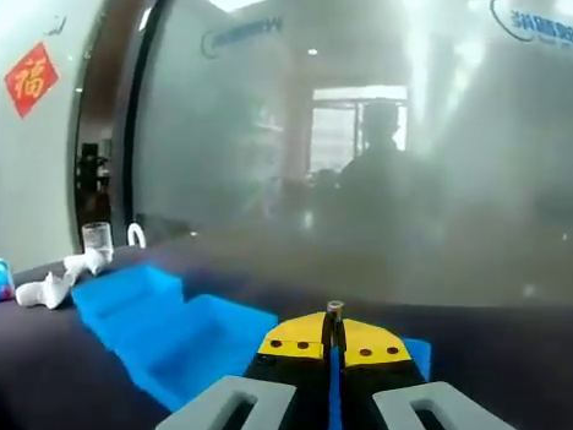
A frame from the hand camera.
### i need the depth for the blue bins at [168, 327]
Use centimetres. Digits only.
27.1

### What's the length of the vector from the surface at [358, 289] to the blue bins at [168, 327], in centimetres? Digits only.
32.3

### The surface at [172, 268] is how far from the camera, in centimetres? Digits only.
53.5

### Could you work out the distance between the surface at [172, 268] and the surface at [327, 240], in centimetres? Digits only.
35.0

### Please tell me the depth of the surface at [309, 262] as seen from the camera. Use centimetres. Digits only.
47.9

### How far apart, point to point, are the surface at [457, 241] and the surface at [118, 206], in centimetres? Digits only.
88.6

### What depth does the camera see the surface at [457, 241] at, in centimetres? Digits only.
34.6

